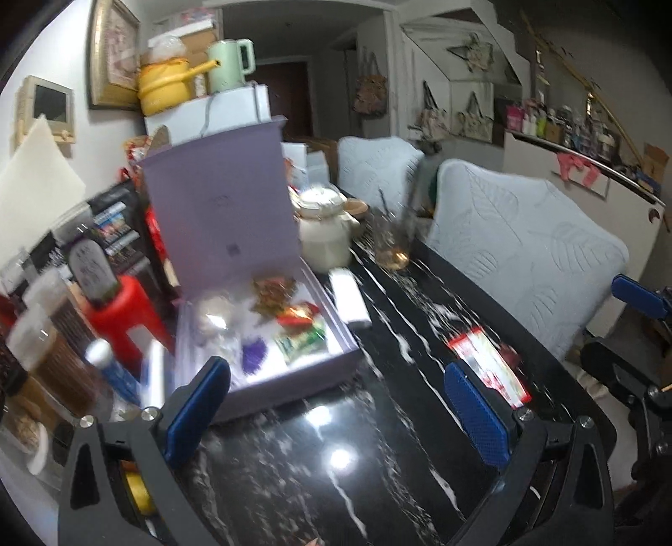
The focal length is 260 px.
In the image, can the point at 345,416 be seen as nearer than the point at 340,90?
Yes

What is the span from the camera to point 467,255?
0.496 meters

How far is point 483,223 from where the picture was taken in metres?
0.453

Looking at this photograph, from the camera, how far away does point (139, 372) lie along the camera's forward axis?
0.821 ft

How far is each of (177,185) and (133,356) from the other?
247 millimetres

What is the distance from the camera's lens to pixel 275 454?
0.767ft

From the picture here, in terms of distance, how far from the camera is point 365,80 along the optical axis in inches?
68.05

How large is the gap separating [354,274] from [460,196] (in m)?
0.285

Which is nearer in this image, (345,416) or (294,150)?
(345,416)

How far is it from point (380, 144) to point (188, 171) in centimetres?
65.8

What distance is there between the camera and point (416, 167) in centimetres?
56.7

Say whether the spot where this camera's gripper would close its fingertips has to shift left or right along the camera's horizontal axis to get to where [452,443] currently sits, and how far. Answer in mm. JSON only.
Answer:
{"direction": "right", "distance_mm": 131}

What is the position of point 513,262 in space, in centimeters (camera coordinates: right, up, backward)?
(33.9, 4.1, -40.2)

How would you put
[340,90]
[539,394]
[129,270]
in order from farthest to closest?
[340,90] > [129,270] > [539,394]

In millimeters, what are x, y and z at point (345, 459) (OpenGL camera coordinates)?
(12, -186, -227)

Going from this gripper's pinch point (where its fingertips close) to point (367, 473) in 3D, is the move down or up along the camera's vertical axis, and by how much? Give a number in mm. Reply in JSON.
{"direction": "down", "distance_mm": 161}

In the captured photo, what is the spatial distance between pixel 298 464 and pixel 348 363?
13.2 centimetres

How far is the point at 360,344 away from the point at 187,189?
342 millimetres

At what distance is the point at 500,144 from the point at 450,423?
2.750 m

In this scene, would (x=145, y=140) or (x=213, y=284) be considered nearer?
(x=213, y=284)

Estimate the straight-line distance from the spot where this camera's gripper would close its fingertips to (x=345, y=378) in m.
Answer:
0.195

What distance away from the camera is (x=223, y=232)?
0.371m

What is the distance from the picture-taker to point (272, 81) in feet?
8.928

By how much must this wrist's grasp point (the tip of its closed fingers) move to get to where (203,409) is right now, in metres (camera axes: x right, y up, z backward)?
(-0.049, -0.013, 0.051)

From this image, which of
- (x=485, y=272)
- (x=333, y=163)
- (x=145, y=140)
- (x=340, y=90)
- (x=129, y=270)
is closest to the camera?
(x=129, y=270)

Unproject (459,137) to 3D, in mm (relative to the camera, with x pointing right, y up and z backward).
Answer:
(1125, 1329, -1855)

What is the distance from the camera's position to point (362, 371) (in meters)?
0.318
